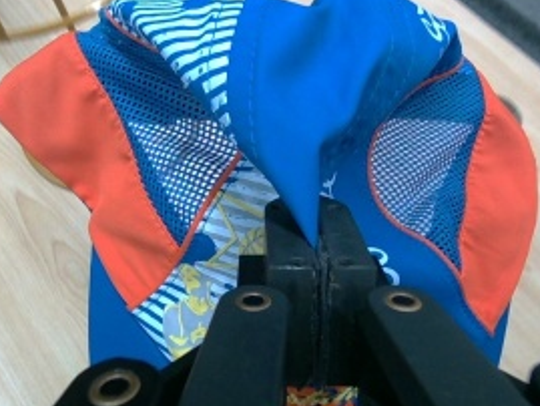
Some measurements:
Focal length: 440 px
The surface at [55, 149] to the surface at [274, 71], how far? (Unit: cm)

8.3

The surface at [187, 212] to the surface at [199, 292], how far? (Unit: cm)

2.5

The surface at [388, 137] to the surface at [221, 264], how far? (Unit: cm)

6.5

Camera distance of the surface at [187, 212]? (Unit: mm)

135

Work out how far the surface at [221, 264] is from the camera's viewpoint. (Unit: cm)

13.3

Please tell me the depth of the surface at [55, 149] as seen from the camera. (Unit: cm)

14.2

